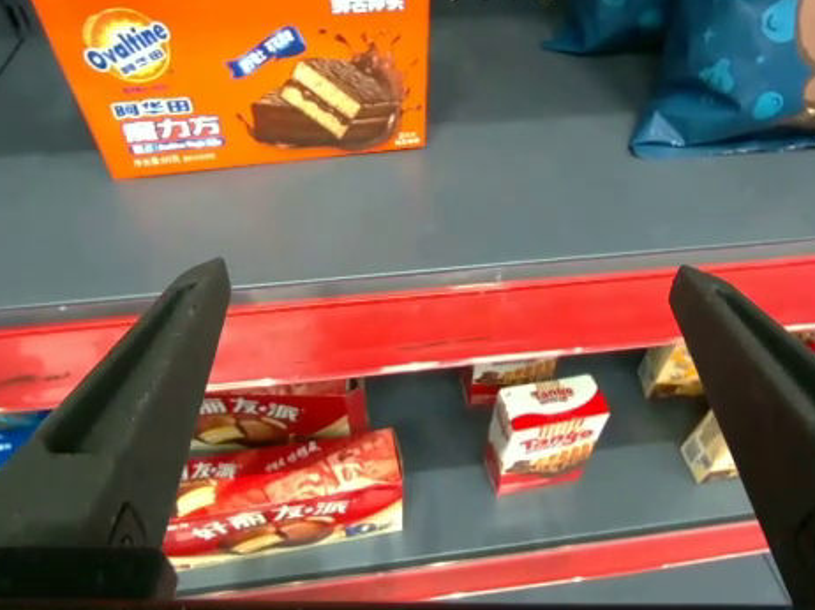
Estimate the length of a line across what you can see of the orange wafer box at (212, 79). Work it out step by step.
Actual size ≈ 18.2 cm
Opposite edges: (67, 79), (426, 79)
Size in the image = 426 − 67 = 359 px
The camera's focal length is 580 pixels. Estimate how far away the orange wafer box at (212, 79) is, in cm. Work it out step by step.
Depth = focal length × actual size / size in the image = 580 × 18.2 / 359 = 29.4 cm
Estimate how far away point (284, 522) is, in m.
0.538
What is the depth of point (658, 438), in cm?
69.1
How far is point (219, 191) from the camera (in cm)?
32.2
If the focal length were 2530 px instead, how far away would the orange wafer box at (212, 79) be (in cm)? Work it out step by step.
Depth = focal length × actual size / size in the image = 2530 × 18.2 / 359 = 128.3 cm
